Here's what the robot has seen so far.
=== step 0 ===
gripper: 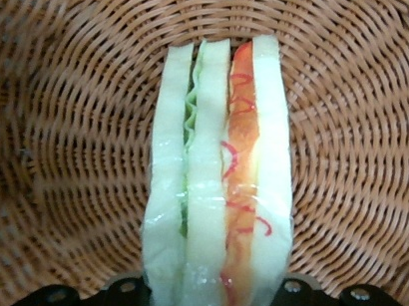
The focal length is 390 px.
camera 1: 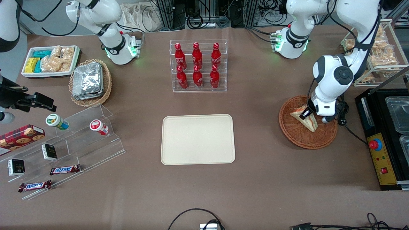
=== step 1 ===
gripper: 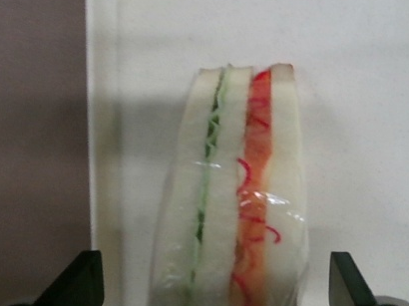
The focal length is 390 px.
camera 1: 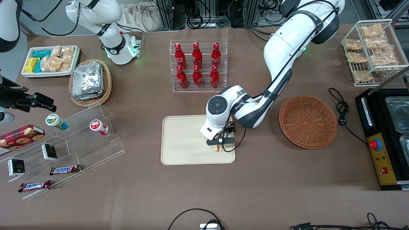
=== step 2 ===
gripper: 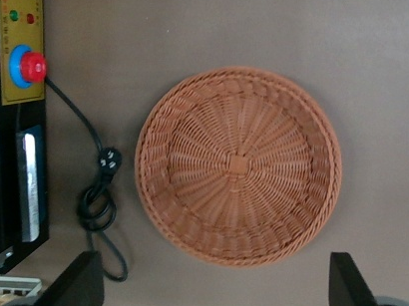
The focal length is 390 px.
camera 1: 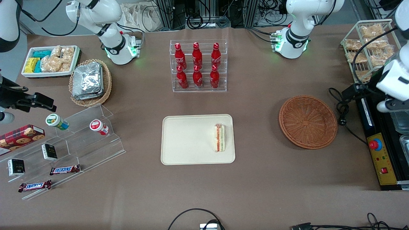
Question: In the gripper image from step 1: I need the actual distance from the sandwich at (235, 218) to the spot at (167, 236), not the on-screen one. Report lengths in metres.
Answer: around 0.025 meters

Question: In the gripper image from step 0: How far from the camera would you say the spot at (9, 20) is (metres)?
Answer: around 0.182 meters

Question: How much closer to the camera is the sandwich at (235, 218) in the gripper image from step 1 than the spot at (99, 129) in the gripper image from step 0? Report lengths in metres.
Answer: 0.071 meters

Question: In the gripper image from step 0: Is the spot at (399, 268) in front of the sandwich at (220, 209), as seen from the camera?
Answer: no

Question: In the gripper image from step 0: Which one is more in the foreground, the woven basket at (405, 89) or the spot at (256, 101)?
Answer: the spot at (256, 101)

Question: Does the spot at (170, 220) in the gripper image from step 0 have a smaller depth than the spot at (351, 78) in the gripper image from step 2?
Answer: yes

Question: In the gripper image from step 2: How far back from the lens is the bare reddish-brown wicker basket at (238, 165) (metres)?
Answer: around 0.585 meters

